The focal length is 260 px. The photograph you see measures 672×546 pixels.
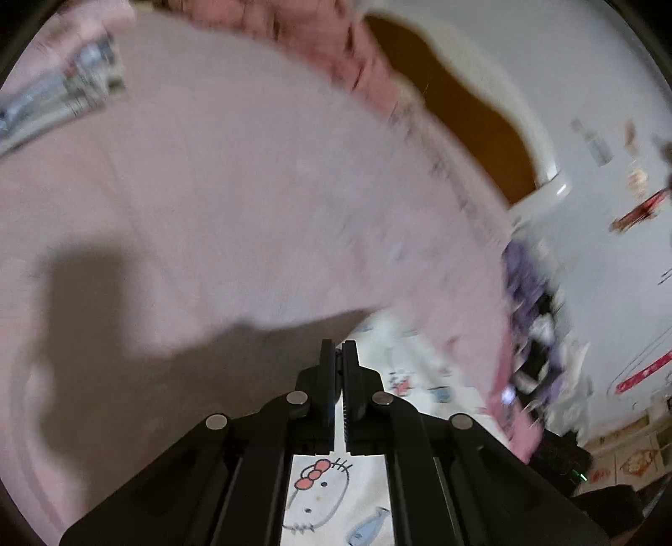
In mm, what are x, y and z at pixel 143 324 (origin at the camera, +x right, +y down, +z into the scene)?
(-119, 28, 126)

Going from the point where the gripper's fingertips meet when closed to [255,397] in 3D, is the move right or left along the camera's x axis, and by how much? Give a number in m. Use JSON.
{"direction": "left", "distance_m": 0.053}

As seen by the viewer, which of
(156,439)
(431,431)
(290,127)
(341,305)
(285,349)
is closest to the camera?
(431,431)

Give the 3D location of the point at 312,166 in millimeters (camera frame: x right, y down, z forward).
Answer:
(-29, -150, 316)

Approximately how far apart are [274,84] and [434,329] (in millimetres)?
498

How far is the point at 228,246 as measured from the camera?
19.1cm

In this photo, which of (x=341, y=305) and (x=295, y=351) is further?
(x=341, y=305)

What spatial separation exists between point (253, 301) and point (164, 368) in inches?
3.27

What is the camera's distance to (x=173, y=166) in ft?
0.60

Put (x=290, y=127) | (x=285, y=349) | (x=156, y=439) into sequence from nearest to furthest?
1. (x=156, y=439)
2. (x=285, y=349)
3. (x=290, y=127)

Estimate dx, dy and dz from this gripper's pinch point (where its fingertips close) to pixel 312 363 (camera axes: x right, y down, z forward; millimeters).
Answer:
(-17, 30, 62)

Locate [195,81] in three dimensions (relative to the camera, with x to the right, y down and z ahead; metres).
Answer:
(-0.200, -0.286, 0.247)

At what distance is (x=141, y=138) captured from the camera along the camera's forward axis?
0.550ft

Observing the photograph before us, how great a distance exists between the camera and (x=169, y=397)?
0.389 ft

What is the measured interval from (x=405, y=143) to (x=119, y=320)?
0.77m

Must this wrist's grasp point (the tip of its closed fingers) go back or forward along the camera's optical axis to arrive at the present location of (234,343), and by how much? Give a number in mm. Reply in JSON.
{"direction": "forward", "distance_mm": 31}

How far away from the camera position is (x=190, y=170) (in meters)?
0.19

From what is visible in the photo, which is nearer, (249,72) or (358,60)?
(249,72)

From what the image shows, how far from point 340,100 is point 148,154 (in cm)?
51.0

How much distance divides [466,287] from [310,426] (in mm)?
458

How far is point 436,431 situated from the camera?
0.07 meters

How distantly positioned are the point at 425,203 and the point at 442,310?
0.861ft

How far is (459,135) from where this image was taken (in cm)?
93.3

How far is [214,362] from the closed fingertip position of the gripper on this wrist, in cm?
8.1

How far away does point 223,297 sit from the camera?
0.17 metres

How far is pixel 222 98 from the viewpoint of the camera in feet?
0.87

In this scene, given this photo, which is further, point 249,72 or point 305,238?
point 249,72
